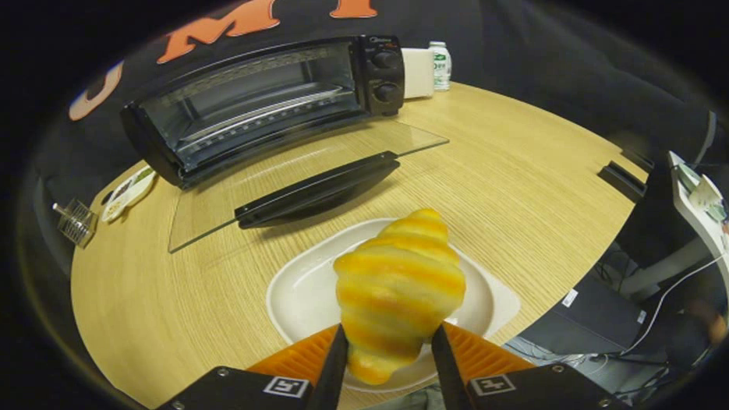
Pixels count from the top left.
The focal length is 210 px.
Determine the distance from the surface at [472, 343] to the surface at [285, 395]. The estimated distance from the surface at [285, 395] to the surface at [472, 343] is 10.5 centimetres.
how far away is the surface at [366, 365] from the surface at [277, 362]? The surface at [277, 362] and the surface at [366, 365] are 5.5 centimetres apart.
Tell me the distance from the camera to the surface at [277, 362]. Judging by eye, the surface at [277, 362] is 7.4 centimetres from the camera.
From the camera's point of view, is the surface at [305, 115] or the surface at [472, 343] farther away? Seen from the camera, of the surface at [472, 343] and the surface at [305, 115] the further one is the surface at [305, 115].
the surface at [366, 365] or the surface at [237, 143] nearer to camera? Of the surface at [366, 365] and the surface at [237, 143], the shallower in depth is the surface at [366, 365].
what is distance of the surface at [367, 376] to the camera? Relative to the camera, the surface at [367, 376] sits at a depth of 9.2 centimetres.
